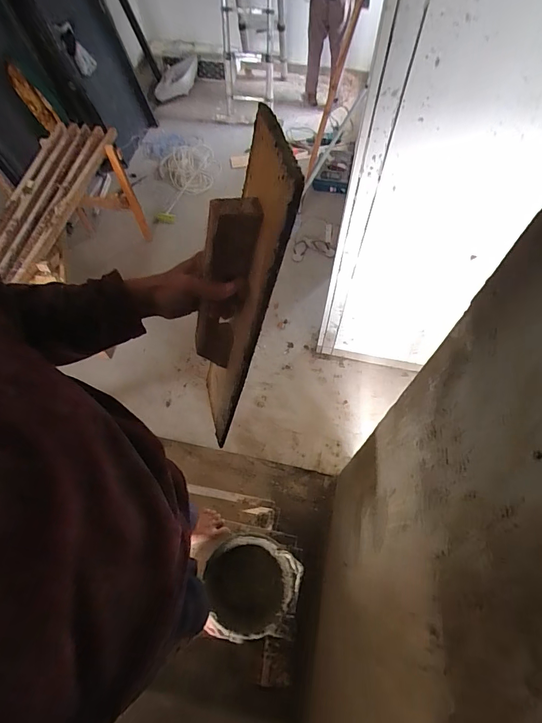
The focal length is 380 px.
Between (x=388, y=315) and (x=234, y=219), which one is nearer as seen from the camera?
(x=234, y=219)

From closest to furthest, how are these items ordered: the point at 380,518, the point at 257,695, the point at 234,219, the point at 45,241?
the point at 234,219 < the point at 380,518 < the point at 257,695 < the point at 45,241

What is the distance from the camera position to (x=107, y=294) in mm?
447

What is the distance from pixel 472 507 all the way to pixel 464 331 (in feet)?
1.074

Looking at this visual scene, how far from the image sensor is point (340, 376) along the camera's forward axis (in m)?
2.493

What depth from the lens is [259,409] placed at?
2432 millimetres

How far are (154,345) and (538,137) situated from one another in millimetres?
2160

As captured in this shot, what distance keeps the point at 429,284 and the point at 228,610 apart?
158.1 centimetres

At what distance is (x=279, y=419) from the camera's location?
2.386 m

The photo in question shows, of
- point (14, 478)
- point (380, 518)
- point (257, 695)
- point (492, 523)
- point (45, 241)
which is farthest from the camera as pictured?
point (45, 241)

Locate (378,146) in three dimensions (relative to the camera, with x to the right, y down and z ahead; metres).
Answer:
(0.366, -0.734, 1.302)

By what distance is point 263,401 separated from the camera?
2.380m

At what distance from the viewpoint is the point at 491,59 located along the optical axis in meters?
1.059

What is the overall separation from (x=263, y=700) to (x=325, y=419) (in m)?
1.393

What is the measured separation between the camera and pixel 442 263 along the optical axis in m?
1.720

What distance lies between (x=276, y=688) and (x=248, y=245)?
2.143 metres

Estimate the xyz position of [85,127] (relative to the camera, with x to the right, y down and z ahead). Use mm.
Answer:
(-1052, -1330, 2169)

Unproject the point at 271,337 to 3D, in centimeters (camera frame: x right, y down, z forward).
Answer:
(0.5, -16.8, 265.8)

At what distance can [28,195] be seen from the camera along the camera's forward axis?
2.044 metres

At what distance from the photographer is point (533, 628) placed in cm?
40.5

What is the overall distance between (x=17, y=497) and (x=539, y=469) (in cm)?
50.8

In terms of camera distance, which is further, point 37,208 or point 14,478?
point 37,208

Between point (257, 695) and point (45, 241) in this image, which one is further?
point (45, 241)
